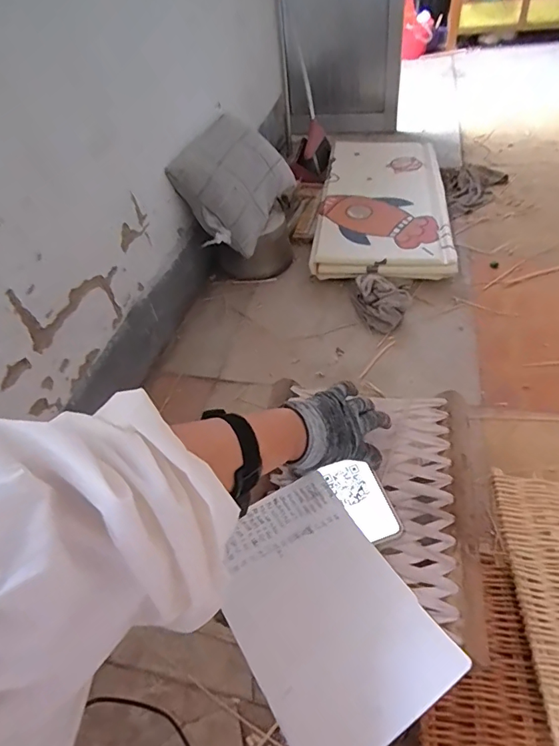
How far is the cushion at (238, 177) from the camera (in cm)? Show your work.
Opposite edges: (166, 166), (253, 253)
Physical size: about 33.9 cm
Apparent size = sqrt((253 - 166)^2 + (253 - 166)^2) = 123 px
Focal length: about 460 px
Distance = focal length * physical size / apparent size = 460 * 33.9 / 123 = 126.8 cm
